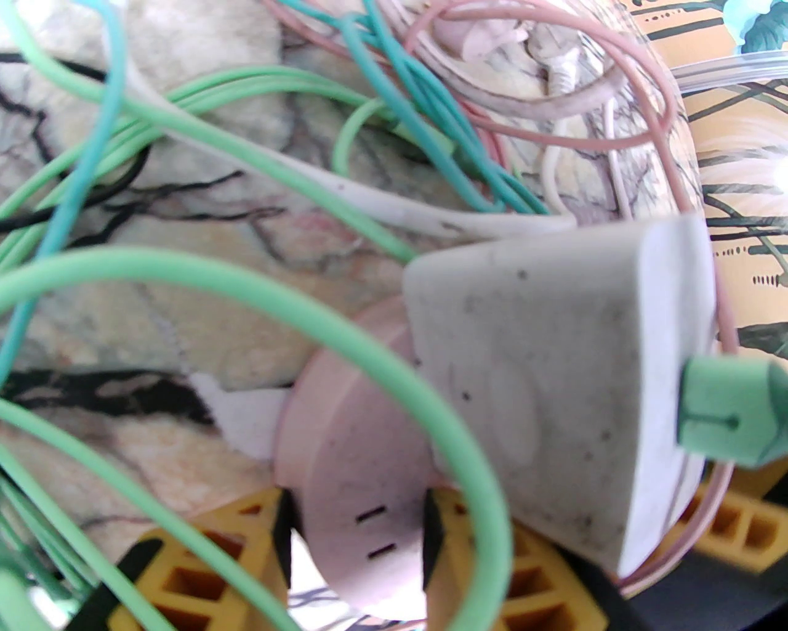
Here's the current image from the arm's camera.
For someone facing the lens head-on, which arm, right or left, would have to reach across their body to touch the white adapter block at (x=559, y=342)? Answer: Right.
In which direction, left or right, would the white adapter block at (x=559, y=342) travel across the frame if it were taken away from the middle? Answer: Right.
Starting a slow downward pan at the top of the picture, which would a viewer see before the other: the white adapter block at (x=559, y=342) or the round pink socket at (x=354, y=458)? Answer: The white adapter block.
